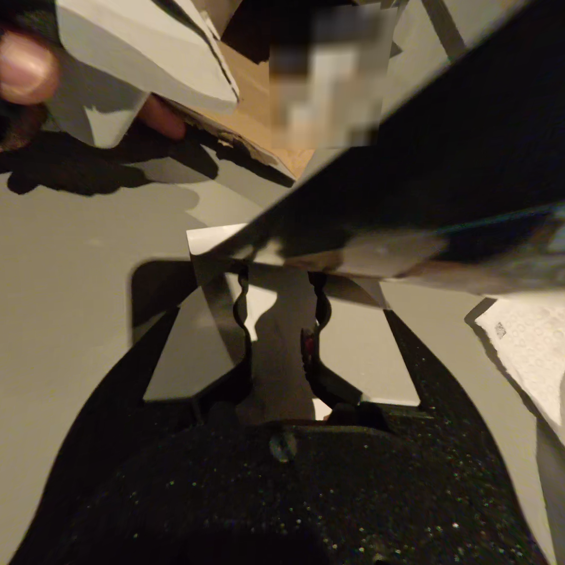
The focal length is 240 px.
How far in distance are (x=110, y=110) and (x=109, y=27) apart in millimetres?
32

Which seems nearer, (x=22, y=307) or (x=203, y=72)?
(x=203, y=72)

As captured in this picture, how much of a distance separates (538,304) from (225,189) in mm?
273

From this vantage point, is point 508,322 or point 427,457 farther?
point 508,322

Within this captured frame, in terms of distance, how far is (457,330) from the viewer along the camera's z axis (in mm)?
191

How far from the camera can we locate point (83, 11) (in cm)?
6.2

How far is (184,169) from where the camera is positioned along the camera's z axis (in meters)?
0.17

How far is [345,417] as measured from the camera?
5.8 cm

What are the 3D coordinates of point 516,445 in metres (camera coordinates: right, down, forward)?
(0.175, 0.122, 0.177)

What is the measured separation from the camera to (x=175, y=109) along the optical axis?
15.3 cm

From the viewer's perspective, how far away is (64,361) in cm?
12.1

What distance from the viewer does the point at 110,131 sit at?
0.10 metres

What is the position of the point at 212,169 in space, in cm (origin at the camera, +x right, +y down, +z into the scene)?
(-5.1, -8.1, 17.1)

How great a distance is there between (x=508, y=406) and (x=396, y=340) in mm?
189

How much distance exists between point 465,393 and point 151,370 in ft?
0.29

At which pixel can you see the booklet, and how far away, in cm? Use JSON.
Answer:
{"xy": [428, 153], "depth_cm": 3.4}

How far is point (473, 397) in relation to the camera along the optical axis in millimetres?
179

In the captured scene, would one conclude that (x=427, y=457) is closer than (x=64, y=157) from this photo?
Yes
